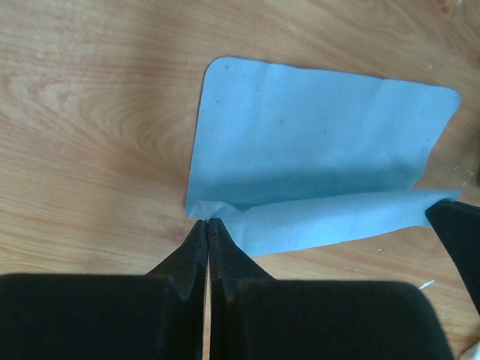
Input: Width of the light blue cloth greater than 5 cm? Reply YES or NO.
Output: YES.
